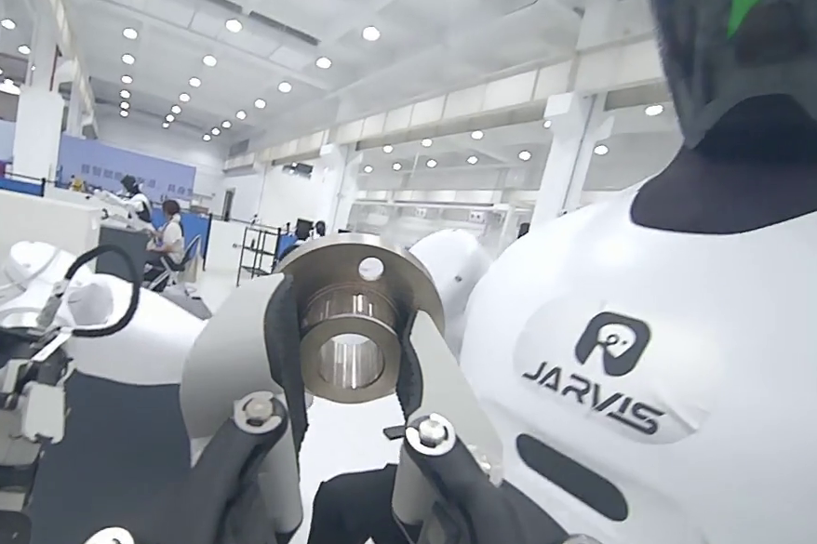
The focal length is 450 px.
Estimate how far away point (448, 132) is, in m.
7.141
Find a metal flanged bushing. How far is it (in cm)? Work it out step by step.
Location: (357, 292)
Edges: (349, 234), (383, 396)
Apparent size = sqrt((383 - 349)^2 + (396 - 234)^2) = 166 px
True size ≈ 4.8 cm
Depth = focal length * true size / apparent size = 450 * 4.8 / 166 = 13.0 cm
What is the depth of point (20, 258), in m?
0.397
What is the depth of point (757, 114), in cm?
24.9
